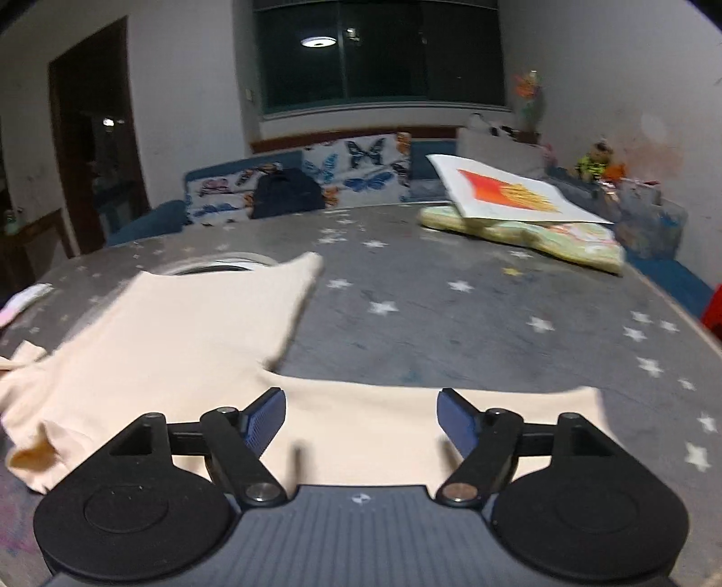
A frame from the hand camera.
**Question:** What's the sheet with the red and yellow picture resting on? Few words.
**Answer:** A folded, patterned yellowish-green cloth item

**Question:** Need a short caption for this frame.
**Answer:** Gripper facing a cream cloth on a starry surface

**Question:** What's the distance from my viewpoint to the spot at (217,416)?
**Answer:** about 8.9 centimetres

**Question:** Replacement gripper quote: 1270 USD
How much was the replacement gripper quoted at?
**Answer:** The replacement gripper was quoted at 1270 USD.

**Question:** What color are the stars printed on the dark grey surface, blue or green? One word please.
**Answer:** White

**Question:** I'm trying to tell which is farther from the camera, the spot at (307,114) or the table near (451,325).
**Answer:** the spot at (307,114)

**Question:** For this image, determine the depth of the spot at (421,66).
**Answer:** about 217.9 centimetres

